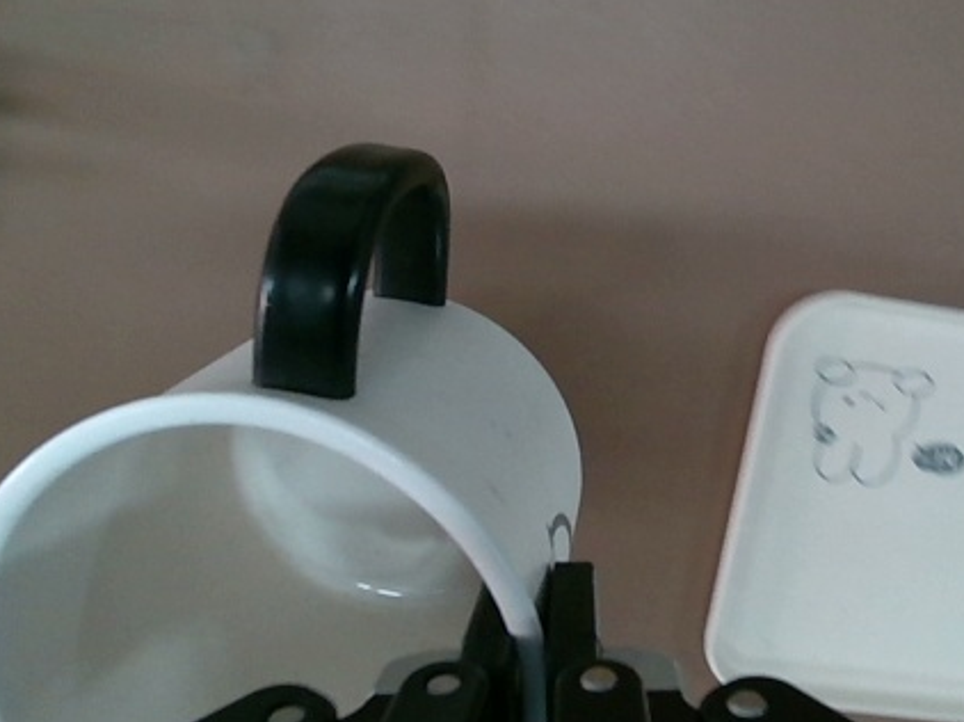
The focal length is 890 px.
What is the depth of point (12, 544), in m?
0.136
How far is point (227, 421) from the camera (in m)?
0.130
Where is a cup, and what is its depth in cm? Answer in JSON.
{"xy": [295, 519], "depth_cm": 20.9}
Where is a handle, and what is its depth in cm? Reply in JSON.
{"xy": [371, 199], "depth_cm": 14.5}
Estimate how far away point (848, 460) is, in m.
0.443
